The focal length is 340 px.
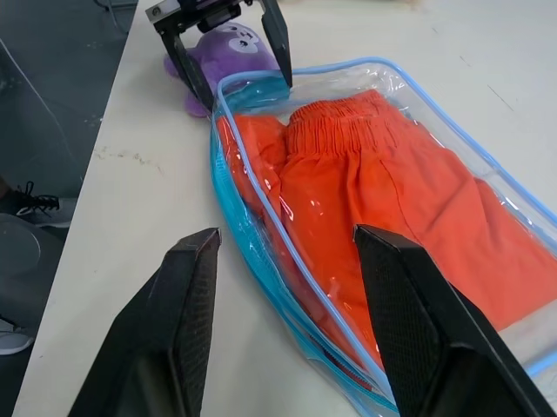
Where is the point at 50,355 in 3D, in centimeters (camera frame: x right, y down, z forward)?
(-10.8, 7.3, 16.5)

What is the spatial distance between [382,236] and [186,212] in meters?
0.166

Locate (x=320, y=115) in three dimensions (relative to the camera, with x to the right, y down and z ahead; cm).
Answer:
(3.4, -6.4, 24.7)

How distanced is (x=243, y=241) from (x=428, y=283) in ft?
0.456

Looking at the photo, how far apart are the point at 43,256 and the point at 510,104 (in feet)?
1.755

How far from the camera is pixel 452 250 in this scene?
8.17 inches

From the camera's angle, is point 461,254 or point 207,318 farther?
point 461,254

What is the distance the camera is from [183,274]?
0.233ft

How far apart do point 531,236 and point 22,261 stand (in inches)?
18.15

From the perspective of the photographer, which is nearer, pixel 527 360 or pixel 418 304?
pixel 418 304

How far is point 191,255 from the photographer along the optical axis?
7.7cm

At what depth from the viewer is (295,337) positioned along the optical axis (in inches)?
6.79

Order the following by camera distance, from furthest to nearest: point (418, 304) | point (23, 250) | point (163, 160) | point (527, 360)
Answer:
1. point (23, 250)
2. point (163, 160)
3. point (527, 360)
4. point (418, 304)

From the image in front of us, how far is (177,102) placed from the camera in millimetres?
303

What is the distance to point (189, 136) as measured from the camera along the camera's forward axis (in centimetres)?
27.7

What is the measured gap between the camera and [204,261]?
0.082 metres

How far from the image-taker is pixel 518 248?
21.8cm
